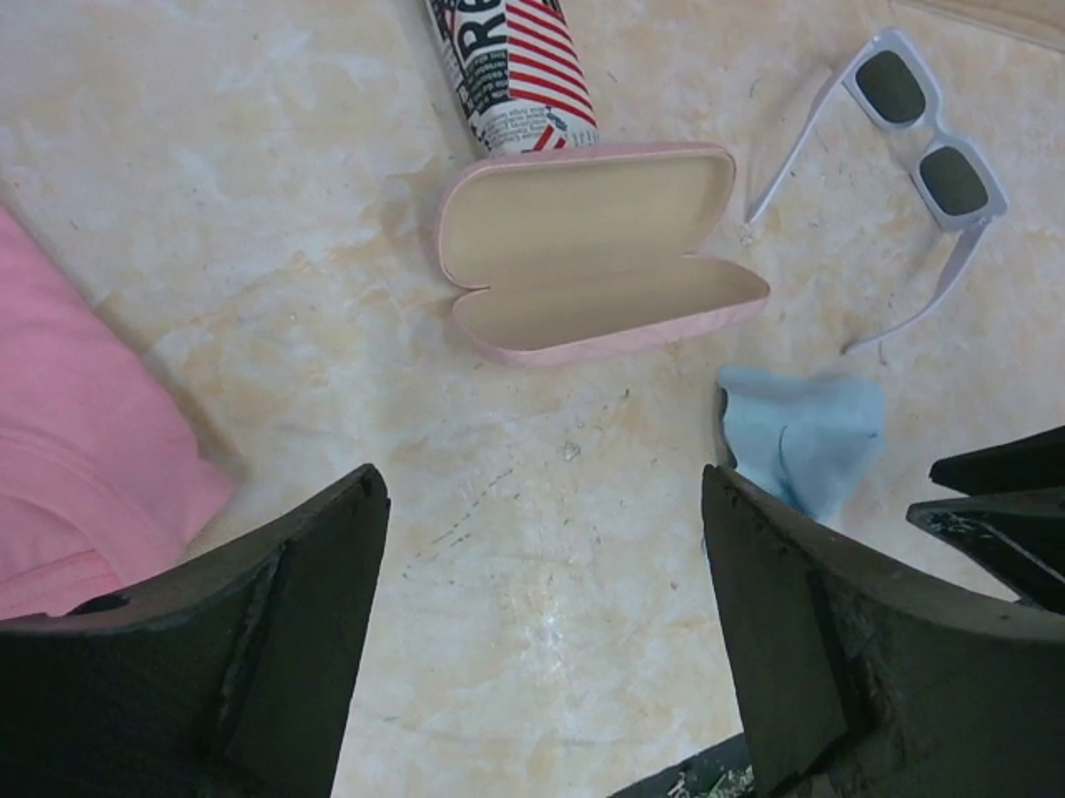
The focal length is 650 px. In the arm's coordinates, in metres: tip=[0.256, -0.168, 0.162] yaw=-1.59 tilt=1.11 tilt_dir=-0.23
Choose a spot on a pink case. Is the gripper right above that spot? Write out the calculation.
Pink case: at (571, 241)
Where the gripper would land: (414, 503)
Gap right in the image ~ 0.072 m
Gap up in the image ~ 0.131 m
Image right, in the arm's axes = (cos(yaw), sin(yaw)) = (cos(-1.59), sin(-1.59)) = (-0.019, -1.000)
Image up, in the arm's axes = (-sin(yaw), cos(yaw)) = (1.000, -0.019)
Move = gap right * image right + gap up * image up = 0.072 * (-0.019, -1.000) + 0.131 * (1.000, -0.019) = (0.130, -0.074) m
Target = tip + move = (0.256, -0.168) + (0.130, -0.074) = (0.386, -0.242) m
Distance to move = sqrt(0.130**2 + (-0.074)**2) = 0.150 m
Lined up (within 0.02 m)? 0.150 >= 0.02, so no
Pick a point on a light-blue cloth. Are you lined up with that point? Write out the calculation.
Light-blue cloth: at (804, 439)
Where the gripper would land: (414, 503)
Gap right in the image ~ 0.229 m
Gap up in the image ~ 0.040 m
Image right, in the arm's axes = (cos(yaw), sin(yaw)) = (cos(-1.59), sin(-1.59)) = (-0.019, -1.000)
Image up, in the arm's axes = (-sin(yaw), cos(yaw)) = (1.000, -0.019)
Move = gap right * image right + gap up * image up = 0.229 * (-0.019, -1.000) + 0.040 * (1.000, -0.019) = (0.036, -0.230) m
Target = tip + move = (0.256, -0.168) + (0.036, -0.230) = (0.292, -0.398) m
Distance to move = sqrt(0.036**2 + (-0.230)**2) = 0.233 m
Lined up (within 0.02 m)? 0.233 >= 0.02, so no
